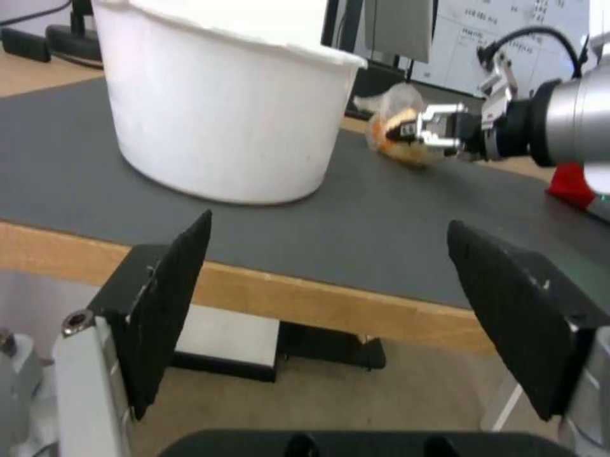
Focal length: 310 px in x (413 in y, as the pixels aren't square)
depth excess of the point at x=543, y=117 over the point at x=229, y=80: 4.8in
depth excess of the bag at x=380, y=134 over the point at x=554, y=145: 5.3in
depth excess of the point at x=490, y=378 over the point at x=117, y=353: 52.0in
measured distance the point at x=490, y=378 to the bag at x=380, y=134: 53.4in
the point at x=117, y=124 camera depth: 9.6in
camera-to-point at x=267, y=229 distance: 9.2in
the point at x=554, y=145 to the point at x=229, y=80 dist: 12.9in
